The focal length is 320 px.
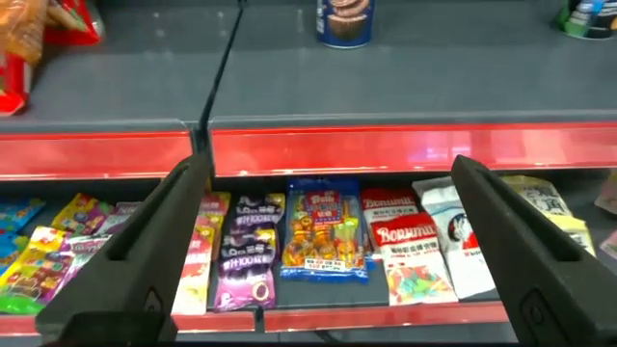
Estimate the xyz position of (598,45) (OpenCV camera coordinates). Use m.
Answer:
(0.324, -0.151, 0.349)

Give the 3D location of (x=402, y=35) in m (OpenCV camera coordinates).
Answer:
(0.113, -0.174, 0.373)

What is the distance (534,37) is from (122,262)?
0.467 meters

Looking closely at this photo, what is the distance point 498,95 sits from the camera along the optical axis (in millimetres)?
278

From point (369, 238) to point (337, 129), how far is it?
41.6 cm

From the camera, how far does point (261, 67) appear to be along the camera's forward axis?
1.056ft

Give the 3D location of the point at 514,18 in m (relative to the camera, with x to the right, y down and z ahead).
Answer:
(0.271, -0.213, 0.408)

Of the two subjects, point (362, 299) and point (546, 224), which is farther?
point (362, 299)

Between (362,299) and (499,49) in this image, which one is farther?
(362,299)

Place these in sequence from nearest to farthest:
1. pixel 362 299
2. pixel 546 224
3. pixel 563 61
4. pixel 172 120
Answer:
pixel 546 224 → pixel 172 120 → pixel 563 61 → pixel 362 299

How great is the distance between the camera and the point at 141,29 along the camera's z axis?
0.402 metres

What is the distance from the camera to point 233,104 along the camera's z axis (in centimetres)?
27.4

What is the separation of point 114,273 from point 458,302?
0.617m

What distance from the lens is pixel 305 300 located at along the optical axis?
0.563 metres

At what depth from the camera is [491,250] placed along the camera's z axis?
0.103 m

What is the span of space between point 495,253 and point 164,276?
0.326 feet

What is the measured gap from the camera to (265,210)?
67.7 cm

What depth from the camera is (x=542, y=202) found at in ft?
2.249

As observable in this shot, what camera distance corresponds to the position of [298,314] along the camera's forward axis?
0.555 m

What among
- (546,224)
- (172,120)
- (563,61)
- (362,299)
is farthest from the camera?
(362,299)

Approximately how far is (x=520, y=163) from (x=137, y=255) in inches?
11.70

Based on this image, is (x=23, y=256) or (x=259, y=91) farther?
(x=23, y=256)

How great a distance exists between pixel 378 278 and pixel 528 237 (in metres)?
0.531
